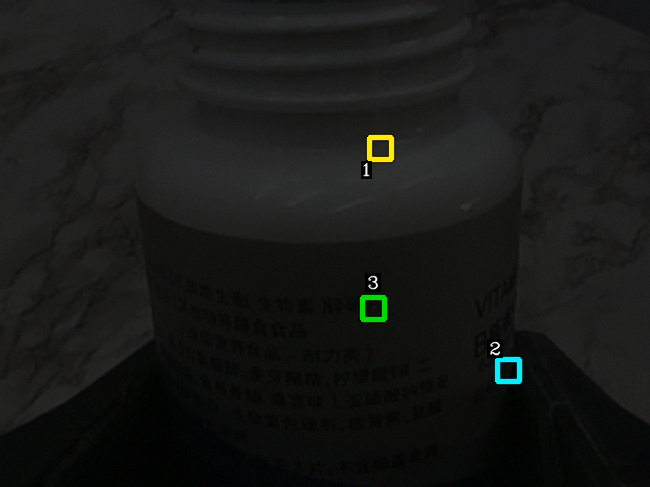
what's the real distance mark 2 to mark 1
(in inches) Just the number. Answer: 1.6
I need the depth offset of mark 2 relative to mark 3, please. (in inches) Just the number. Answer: 0.8
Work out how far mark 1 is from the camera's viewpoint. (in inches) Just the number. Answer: 4.1
